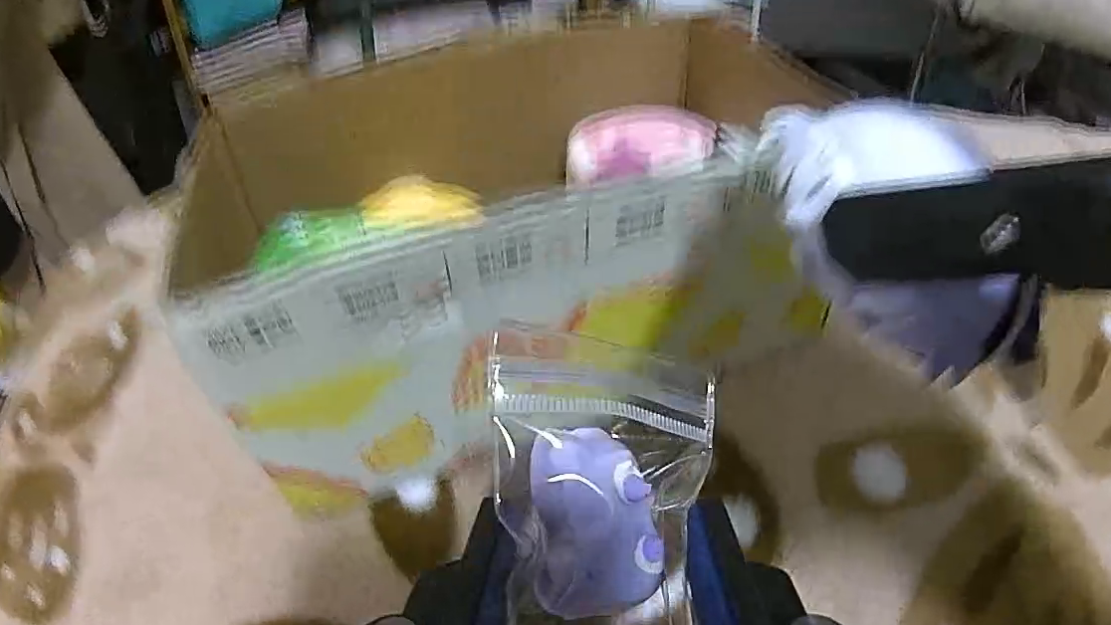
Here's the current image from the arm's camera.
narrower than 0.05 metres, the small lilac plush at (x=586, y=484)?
Yes
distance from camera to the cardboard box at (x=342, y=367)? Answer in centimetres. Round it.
18 centimetres
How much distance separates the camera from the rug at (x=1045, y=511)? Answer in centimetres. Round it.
24 centimetres
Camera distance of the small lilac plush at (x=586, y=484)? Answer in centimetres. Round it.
14 centimetres
